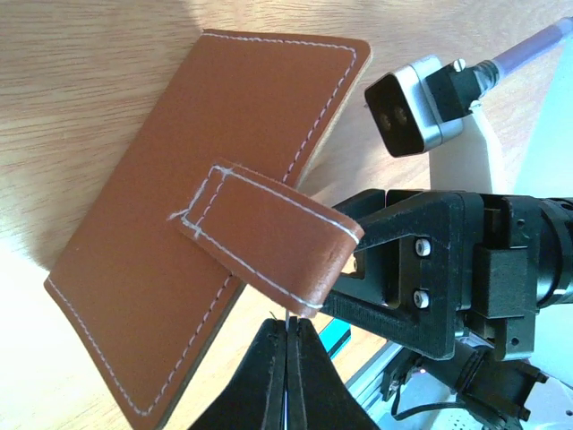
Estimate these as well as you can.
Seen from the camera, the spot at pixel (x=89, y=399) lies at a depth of 16 centimetres.
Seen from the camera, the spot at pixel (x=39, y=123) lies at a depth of 11 centimetres.
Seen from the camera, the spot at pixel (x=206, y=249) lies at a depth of 9 centimetres.
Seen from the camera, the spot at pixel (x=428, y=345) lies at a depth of 14 centimetres.
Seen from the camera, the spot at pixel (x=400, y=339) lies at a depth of 14 centimetres.
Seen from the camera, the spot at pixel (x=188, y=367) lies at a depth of 8 centimetres.
